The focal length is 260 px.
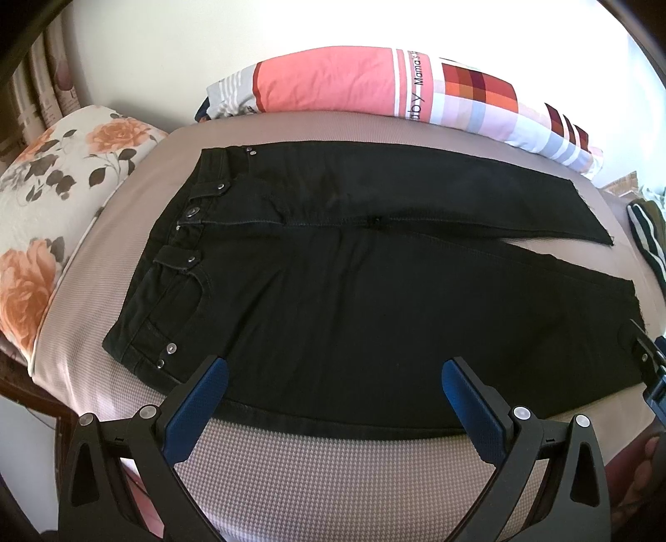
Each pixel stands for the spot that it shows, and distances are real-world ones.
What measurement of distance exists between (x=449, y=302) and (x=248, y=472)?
228mm

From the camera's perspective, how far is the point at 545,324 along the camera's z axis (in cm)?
20.4

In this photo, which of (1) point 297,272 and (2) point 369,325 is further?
(1) point 297,272

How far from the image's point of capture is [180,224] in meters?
0.271

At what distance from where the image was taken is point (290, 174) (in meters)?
0.326

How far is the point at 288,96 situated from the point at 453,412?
59.5 centimetres

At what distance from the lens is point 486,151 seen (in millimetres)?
397

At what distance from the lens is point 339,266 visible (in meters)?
0.244

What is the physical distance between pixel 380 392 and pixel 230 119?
61.1cm

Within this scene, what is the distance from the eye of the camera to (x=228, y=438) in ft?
0.538

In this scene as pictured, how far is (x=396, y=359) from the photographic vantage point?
19.8 centimetres

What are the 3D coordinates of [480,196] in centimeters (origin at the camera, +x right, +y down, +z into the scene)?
(20.8, -12.0, 30.7)

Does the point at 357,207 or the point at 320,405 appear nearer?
the point at 320,405

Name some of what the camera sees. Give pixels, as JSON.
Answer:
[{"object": "orange-rose floral pillow", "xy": [63, 188]}]

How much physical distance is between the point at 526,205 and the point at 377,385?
357mm

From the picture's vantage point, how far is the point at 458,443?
156mm

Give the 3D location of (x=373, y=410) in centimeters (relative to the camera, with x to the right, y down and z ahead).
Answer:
(3.0, 9.8, 17.6)

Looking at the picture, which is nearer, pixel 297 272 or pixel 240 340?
pixel 240 340
